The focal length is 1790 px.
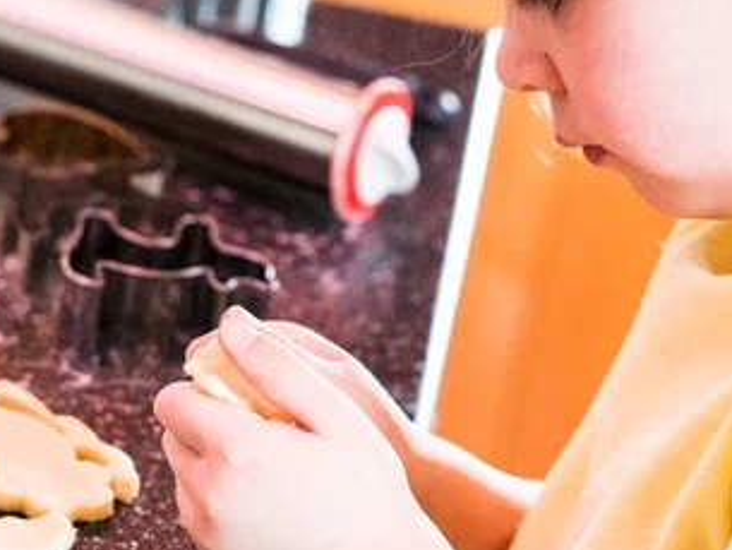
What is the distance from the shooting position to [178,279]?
0.98 m

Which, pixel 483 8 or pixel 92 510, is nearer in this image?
pixel 92 510

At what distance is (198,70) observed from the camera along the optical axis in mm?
1230

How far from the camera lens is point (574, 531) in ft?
2.58

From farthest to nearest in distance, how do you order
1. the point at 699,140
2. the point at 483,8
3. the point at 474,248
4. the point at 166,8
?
the point at 483,8
the point at 166,8
the point at 474,248
the point at 699,140

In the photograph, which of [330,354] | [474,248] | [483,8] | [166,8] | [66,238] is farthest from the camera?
[483,8]

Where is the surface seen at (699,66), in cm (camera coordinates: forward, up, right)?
(66, 8, 12)

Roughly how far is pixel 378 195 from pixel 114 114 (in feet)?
0.63

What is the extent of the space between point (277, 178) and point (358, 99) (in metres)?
0.08

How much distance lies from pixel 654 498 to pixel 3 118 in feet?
2.08

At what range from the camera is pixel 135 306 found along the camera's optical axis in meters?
0.98

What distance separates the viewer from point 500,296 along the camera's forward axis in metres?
1.23

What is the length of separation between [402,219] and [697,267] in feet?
1.52

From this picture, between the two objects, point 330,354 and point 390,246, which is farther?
point 390,246

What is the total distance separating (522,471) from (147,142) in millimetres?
344

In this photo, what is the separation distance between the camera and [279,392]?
70 cm

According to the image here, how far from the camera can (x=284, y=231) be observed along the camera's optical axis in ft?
3.93

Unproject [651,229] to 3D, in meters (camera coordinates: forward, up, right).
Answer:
(1.14, 0.03, 0.18)

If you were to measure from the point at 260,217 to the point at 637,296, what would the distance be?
0.85 feet

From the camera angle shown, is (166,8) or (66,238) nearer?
(66,238)

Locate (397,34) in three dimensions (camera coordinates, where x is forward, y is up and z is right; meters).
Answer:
(1.72, 0.23, 0.03)

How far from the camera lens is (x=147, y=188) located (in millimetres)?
1191

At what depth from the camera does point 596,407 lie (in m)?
0.83
